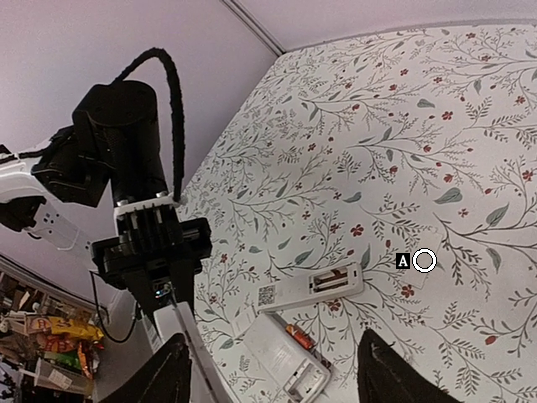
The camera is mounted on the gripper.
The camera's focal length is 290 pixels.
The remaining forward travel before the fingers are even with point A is 5.9 inches.
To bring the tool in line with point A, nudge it right.
